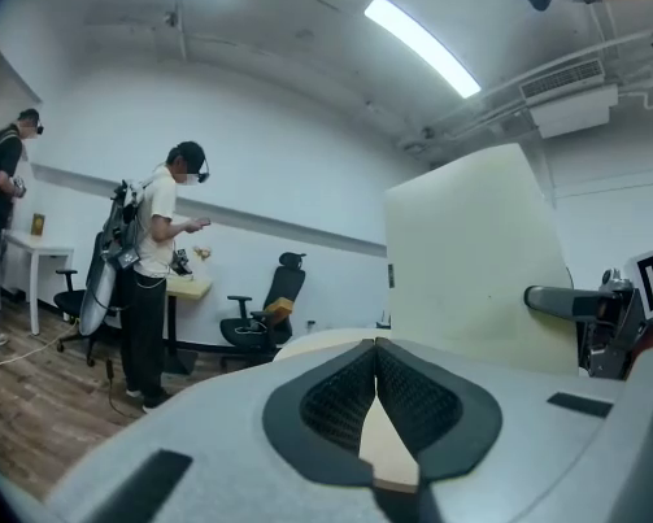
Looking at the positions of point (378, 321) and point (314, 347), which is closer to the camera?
point (314, 347)

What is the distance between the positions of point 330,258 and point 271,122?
1687mm

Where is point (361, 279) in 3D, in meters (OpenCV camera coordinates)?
(0.439, 0.236, 2.462)

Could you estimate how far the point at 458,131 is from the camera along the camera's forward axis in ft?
5.98

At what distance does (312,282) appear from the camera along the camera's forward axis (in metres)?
2.24

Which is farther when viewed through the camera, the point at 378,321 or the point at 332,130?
the point at 378,321

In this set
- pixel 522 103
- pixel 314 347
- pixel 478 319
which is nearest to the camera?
pixel 478 319

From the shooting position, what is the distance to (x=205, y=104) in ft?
5.26

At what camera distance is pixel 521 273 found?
0.524ft

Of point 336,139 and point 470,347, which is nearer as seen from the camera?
point 470,347

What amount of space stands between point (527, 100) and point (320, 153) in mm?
2327

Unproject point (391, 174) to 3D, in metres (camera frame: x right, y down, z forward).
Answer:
(0.883, -1.225, 2.467)

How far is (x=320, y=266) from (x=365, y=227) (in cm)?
73.4

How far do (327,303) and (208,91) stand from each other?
2757mm

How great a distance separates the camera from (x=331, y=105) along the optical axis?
2044 millimetres

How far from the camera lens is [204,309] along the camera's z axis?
6.109 feet

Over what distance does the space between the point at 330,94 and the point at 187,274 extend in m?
2.35

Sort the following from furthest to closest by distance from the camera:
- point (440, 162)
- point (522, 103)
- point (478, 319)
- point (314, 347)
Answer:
point (440, 162) > point (522, 103) > point (314, 347) > point (478, 319)

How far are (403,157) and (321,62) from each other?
1.72 meters

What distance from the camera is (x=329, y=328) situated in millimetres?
2351

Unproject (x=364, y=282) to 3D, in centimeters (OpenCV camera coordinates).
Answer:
(47.6, 27.2, 247.6)

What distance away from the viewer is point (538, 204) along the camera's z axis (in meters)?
0.15

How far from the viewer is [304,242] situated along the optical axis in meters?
2.19
